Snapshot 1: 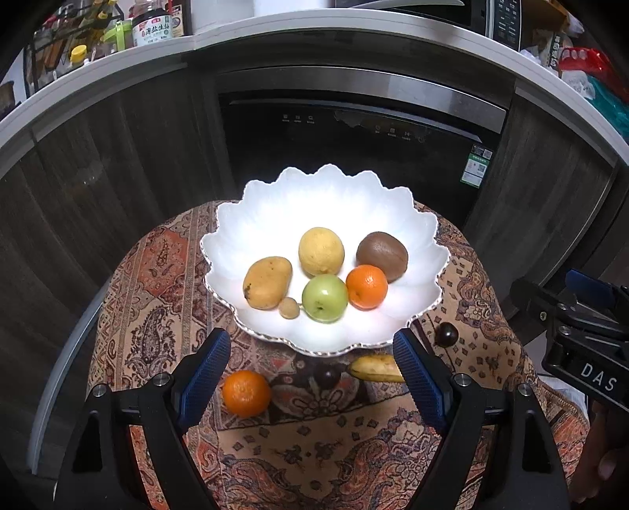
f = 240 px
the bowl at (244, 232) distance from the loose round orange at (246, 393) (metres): 0.203
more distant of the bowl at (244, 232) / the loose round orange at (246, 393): bowl
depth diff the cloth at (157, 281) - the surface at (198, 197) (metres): -0.263
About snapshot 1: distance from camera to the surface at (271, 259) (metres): 0.276
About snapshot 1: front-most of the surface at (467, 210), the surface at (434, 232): surface at (434, 232)
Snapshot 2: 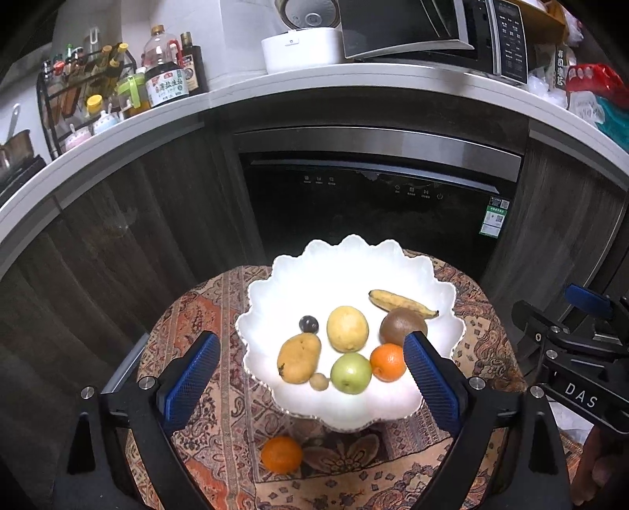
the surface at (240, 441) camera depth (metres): 0.231
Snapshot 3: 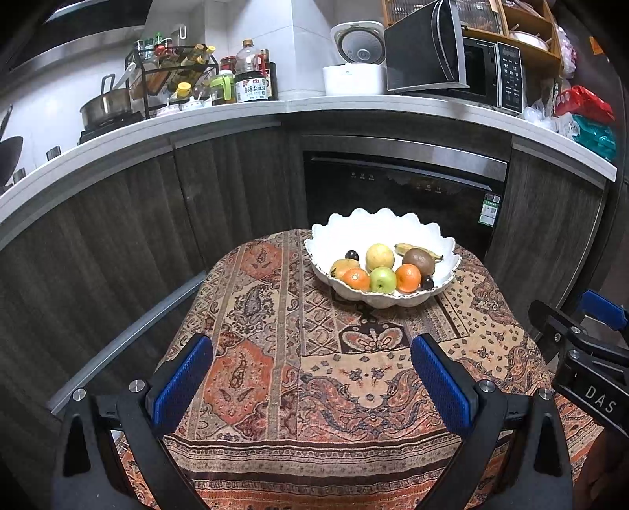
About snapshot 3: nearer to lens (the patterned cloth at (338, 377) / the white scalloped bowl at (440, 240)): patterned cloth
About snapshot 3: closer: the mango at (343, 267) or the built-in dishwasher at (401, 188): mango
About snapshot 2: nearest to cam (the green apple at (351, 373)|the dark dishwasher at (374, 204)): green apple
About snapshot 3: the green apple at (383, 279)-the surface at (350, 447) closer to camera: surface at (350, 447)
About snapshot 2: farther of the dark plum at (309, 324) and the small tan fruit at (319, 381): dark plum
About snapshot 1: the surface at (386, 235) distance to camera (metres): 0.272
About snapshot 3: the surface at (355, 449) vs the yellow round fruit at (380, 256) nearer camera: surface at (355, 449)
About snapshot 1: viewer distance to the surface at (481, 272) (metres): 0.304
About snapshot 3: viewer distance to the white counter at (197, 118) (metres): 0.398
